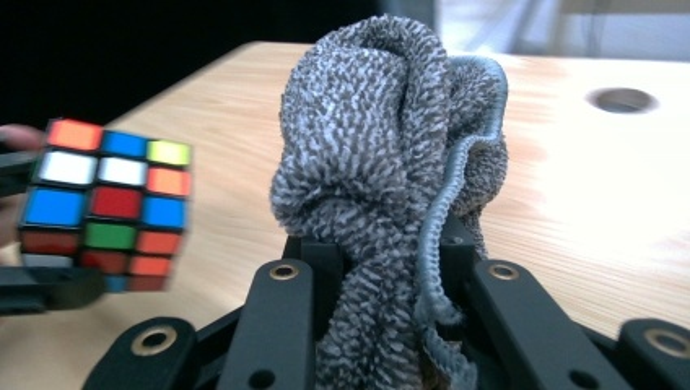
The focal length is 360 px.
- Estimate the distance that separates pixel [419, 314] and the grey cloth at [383, 186]. In m, please. Reply in plain English.
- The direct distance between pixel [419, 314] and the grey cloth at [383, 186] works out to 0.030 metres.
- What's farther from the viewpoint: pixel [140, 122] or the grey cloth at [383, 186]? Reply in plain English.
- Looking at pixel [140, 122] and the grey cloth at [383, 186], the one further back is pixel [140, 122].
- Is pixel [318, 117] less than 0.04 metres from the camera?
- no
- Find the depth of pixel [200, 195]. In m, please. Reply in plain English.
- From the viewpoint of this photo, pixel [200, 195] is 0.325 metres away.
- How distant is pixel [200, 195] from pixel [599, 30]? In m, please. Reply in plain English.
- A straight line from pixel [599, 30] to pixel [200, 195] would be 1.512 metres long.
